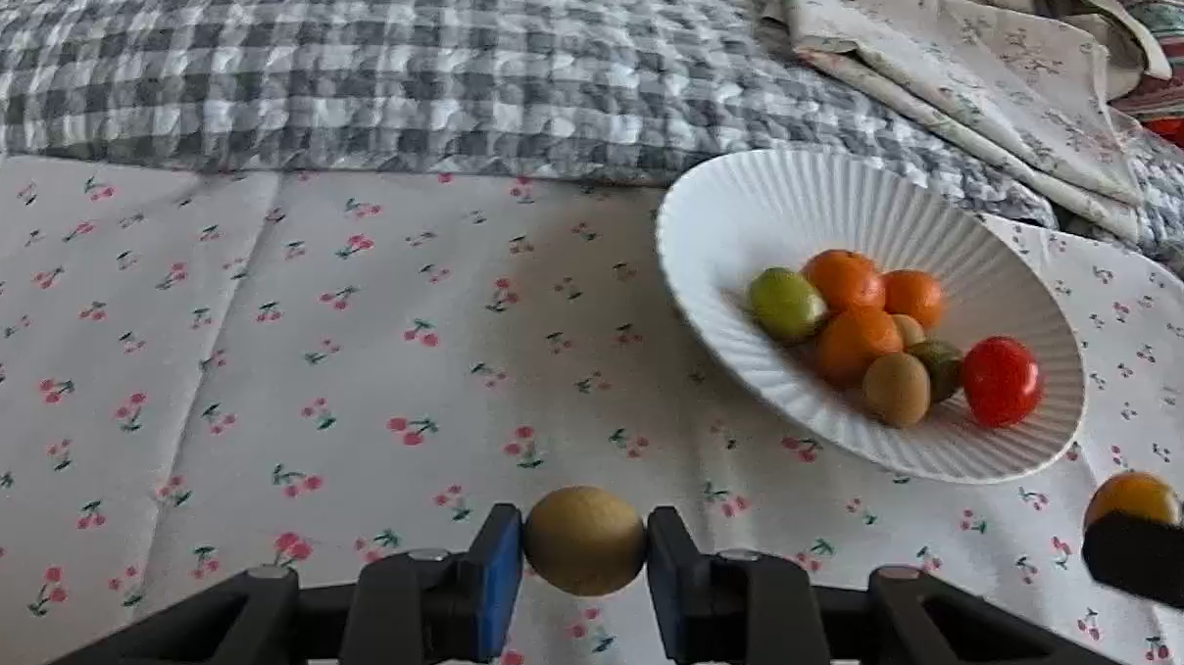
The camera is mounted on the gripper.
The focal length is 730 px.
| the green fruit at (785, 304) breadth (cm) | 3.4 |
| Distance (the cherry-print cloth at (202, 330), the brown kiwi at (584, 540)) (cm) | 21.5 |
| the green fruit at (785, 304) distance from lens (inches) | 11.4 |
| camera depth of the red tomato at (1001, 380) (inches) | 10.2 |
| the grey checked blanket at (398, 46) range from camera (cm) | 35.9 |
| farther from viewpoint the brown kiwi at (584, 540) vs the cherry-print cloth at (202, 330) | cherry-print cloth |
